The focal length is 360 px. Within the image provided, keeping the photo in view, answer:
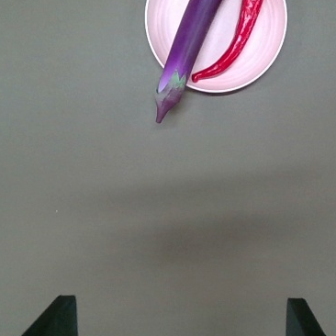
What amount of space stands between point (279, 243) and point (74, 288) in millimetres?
345

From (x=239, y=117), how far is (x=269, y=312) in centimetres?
32.8

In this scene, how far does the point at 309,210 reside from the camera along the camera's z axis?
1.781 ft

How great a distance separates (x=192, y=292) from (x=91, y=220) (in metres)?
0.202

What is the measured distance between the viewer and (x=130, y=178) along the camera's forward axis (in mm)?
564

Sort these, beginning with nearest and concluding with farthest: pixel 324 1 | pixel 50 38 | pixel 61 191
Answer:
pixel 324 1, pixel 50 38, pixel 61 191

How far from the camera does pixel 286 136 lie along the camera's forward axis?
0.528 metres

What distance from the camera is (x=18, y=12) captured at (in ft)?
1.768

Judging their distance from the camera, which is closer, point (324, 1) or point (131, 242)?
point (324, 1)

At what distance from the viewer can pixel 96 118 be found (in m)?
0.554

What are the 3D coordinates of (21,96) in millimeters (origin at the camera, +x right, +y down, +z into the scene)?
(-218, -107, 560)

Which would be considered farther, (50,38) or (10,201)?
(10,201)

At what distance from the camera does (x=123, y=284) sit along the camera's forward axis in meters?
0.596

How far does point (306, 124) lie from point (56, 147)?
15.12 inches

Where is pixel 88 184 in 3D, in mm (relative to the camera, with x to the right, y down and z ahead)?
(-122, 25, 573)

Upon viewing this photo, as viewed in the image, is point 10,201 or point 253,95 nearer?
point 253,95

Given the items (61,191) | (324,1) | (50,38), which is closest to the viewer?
(324,1)

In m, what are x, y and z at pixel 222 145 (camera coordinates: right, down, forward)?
(0.085, -0.034, 0.541)

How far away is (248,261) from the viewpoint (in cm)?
56.8

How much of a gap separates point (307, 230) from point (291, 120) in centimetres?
17.8

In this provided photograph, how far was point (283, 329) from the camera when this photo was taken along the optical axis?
22.90 inches

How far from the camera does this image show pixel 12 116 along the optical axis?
0.566m

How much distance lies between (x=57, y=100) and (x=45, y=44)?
0.082 m
